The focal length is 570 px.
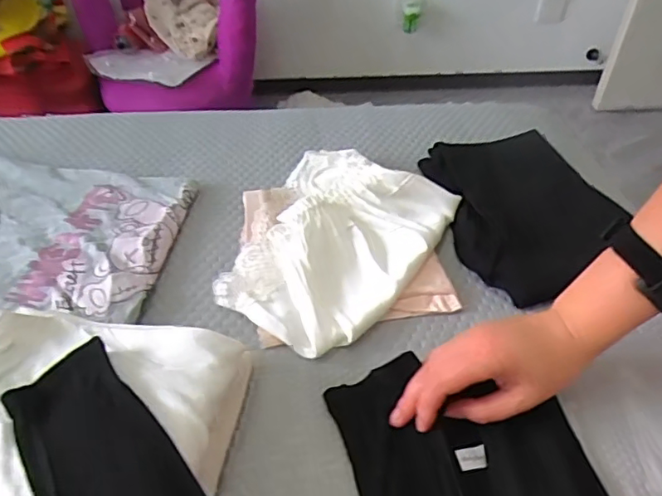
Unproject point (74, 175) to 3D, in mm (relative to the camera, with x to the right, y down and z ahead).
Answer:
(-299, -85, 668)

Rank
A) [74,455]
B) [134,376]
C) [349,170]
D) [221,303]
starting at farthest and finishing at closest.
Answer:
[349,170] > [221,303] > [134,376] > [74,455]

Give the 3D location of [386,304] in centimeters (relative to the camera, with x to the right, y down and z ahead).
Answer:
(5.1, 5.3, 53.0)

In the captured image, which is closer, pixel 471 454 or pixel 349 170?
pixel 471 454

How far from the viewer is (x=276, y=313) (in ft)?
1.669

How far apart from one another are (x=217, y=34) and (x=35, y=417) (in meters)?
1.314

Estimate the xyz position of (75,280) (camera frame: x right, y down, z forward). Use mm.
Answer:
(-242, 31, 541)

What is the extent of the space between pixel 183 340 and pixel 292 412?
0.352 ft

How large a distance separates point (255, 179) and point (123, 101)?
0.985 meters

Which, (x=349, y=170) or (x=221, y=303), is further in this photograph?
(x=349, y=170)

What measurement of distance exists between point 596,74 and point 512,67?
1.006ft

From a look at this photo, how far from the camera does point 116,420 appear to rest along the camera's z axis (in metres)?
0.369

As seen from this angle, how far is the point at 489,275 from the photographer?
54.9 cm

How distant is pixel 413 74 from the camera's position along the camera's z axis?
2.196m

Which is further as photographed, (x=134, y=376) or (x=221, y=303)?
(x=221, y=303)

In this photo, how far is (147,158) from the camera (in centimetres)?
71.7

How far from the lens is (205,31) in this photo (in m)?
1.504

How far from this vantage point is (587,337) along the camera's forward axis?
0.417 meters

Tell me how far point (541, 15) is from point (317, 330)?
2053 millimetres

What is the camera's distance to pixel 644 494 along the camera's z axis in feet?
1.379

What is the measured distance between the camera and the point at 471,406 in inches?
17.07

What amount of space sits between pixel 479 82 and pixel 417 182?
1.738 meters

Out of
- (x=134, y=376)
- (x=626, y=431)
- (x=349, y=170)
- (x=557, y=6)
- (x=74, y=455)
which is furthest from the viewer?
(x=557, y=6)
